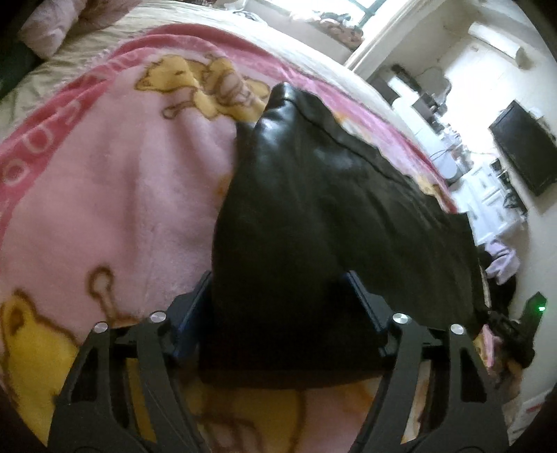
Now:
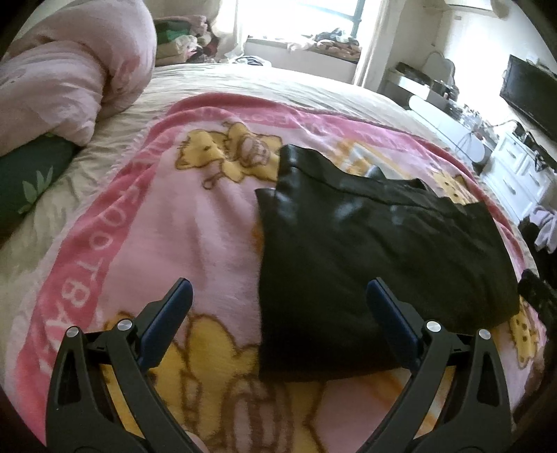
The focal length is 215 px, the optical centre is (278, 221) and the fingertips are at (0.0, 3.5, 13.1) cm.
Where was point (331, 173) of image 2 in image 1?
[330, 124]
